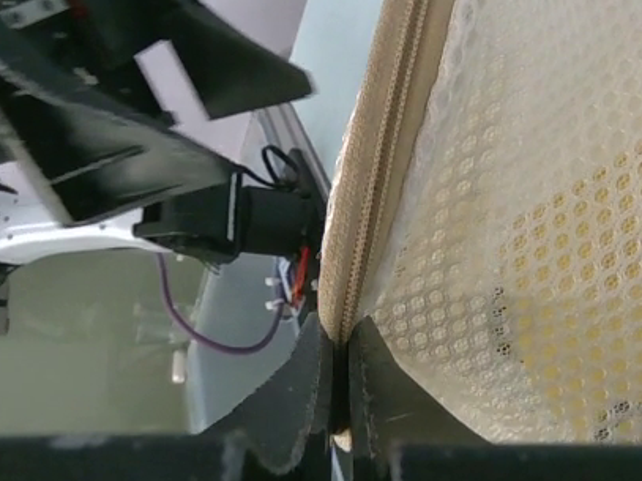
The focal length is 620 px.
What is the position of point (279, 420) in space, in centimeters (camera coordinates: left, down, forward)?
(0.5, 2.3, 8.2)

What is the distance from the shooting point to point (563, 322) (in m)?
0.156

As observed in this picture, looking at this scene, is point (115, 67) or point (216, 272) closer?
point (115, 67)

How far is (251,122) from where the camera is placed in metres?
0.829

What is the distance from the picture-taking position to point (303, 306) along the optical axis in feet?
1.886

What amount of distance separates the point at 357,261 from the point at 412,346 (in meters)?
0.039

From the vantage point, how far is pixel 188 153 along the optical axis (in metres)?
0.266

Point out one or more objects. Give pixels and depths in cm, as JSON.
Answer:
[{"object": "bright yellow soft bra", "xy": [579, 270], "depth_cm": 15.7}]

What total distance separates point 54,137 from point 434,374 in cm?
20.1

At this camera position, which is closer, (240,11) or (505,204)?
(505,204)

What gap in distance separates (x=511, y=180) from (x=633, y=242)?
3.6 centimetres

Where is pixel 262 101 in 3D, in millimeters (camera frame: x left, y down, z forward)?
(33, -78, 349)

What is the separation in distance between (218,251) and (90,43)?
23.1cm

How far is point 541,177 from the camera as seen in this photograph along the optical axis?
0.518ft

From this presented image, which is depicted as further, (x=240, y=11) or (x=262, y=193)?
(x=240, y=11)

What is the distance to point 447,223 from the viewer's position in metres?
0.150

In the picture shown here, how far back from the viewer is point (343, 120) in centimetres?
56.1

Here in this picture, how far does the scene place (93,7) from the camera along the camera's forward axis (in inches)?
12.42
